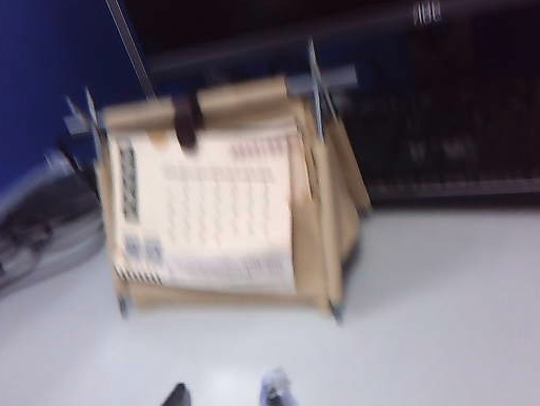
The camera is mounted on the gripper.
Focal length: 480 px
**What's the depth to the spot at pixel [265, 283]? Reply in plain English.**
The spot at pixel [265, 283] is at a depth of 0.348 m.

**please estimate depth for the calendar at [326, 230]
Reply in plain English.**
The camera is separated from the calendar at [326, 230] by 0.317 m.

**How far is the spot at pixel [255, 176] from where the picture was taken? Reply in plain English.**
The depth of the spot at pixel [255, 176] is 0.334 m.

